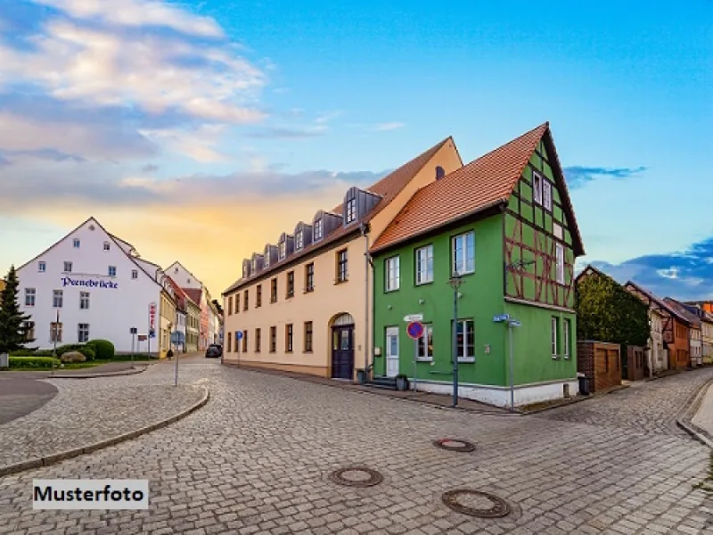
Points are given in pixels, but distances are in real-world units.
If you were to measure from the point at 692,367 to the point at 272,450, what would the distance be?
217 feet

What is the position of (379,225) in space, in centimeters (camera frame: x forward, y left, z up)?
(2200, -106, 197)

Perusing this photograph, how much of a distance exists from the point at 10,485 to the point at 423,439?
6762mm

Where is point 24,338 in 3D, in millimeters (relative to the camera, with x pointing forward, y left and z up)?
(38094, 26728, -5704)

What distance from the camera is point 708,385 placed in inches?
1081

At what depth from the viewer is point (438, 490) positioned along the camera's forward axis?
6289 millimetres

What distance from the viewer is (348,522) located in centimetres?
512

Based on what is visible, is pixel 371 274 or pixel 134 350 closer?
pixel 371 274

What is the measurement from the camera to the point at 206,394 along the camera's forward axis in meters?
15.0

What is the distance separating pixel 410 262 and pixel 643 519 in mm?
14161

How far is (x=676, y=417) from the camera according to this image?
46.2 feet

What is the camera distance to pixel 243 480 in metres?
6.42

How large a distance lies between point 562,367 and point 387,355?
7.08 metres

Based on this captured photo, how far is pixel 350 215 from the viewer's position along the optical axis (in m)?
24.0

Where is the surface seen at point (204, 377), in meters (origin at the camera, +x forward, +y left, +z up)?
(23.58, 7.57, -5.48)

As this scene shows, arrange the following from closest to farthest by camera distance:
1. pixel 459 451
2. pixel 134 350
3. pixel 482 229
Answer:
1. pixel 459 451
2. pixel 482 229
3. pixel 134 350

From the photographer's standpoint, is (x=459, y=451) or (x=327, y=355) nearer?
(x=459, y=451)

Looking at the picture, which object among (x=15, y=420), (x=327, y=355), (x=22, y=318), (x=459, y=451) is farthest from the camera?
(x=22, y=318)

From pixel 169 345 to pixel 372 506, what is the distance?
58160 millimetres

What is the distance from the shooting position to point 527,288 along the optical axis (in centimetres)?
1692

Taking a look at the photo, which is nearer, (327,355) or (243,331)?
(327,355)

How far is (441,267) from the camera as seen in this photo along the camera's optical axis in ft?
58.1

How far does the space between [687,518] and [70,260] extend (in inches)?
2008
